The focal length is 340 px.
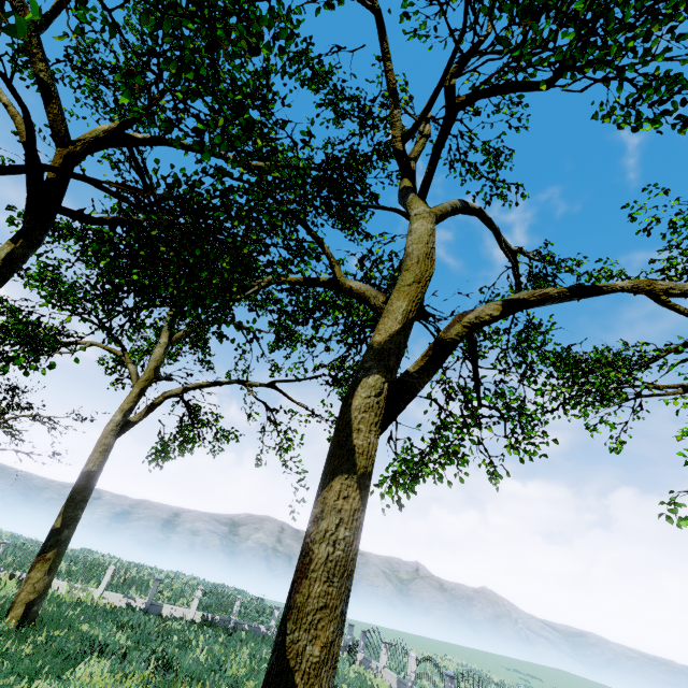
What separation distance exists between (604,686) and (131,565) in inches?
3199

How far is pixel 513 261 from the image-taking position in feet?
46.6

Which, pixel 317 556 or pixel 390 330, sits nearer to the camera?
pixel 317 556

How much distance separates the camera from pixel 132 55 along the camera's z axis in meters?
10.4

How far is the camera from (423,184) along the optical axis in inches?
352

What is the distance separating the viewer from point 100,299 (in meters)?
11.8

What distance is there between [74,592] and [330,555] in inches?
1112

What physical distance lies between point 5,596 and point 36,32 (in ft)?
81.6

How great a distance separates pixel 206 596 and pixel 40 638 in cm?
2508

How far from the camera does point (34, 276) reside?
58.1 feet

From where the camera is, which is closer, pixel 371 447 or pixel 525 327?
pixel 371 447

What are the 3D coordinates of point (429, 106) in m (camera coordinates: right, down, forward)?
(2.60, -7.21, 10.46)

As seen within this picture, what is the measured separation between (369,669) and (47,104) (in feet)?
109

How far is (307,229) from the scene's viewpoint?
9.75 meters

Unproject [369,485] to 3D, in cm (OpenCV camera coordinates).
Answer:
(36, 204, 496)

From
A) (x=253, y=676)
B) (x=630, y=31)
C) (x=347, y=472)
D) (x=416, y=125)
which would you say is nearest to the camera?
(x=347, y=472)

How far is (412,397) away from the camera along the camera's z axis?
19.5 ft

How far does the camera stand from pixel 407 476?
11.4m

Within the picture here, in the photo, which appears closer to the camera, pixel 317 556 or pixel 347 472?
pixel 317 556

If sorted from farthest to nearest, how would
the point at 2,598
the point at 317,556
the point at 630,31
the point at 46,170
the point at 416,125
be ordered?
the point at 2,598
the point at 416,125
the point at 46,170
the point at 630,31
the point at 317,556

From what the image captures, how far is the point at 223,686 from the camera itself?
14.9m

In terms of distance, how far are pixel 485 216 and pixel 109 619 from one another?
91.7 feet

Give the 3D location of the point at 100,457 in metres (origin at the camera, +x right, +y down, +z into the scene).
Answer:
(-13.27, 6.18, 18.75)
